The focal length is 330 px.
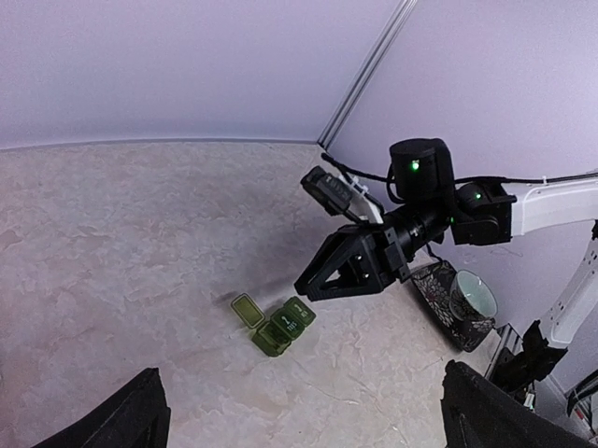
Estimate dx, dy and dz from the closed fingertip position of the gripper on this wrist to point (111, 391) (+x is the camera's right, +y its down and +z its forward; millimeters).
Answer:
(-183, 111, 160)

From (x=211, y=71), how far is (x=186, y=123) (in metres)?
0.12

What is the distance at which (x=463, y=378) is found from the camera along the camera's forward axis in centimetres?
8.0

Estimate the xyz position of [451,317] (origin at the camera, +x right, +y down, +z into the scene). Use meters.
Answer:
(0.294, 0.181, 0.578)

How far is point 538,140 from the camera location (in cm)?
59.2

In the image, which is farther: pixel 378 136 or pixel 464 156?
pixel 378 136

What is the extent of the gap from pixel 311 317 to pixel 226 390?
142mm

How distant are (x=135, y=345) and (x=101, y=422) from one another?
0.28 meters

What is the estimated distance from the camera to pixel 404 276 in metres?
0.33

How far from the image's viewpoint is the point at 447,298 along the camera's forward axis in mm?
623

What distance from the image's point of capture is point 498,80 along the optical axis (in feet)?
2.06

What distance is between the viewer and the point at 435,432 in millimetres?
377

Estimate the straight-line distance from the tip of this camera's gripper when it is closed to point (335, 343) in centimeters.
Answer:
35.8

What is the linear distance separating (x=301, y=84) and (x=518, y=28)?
56.0cm

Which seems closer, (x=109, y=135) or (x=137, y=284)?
(x=137, y=284)

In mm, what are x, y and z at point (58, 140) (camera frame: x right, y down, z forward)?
(-431, -150, 466)

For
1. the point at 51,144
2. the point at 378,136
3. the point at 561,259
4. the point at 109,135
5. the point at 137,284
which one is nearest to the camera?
the point at 137,284

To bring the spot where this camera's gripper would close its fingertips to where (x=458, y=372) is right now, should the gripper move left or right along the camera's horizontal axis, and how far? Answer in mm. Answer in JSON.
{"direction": "right", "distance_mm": 46}

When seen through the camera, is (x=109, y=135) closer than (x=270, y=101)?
Yes

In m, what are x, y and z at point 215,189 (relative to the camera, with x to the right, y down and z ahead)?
(-0.147, -0.062, 0.560)

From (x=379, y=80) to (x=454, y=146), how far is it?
28.3cm

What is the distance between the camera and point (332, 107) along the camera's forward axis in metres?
0.90

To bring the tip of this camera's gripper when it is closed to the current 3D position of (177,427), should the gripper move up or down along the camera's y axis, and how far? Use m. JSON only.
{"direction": "down", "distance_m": 0.144}

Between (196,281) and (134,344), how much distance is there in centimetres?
12.3

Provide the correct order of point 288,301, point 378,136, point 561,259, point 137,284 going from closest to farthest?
point 137,284 → point 288,301 → point 561,259 → point 378,136

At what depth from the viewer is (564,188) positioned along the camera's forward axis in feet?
0.98

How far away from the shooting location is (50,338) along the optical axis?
25.5 centimetres
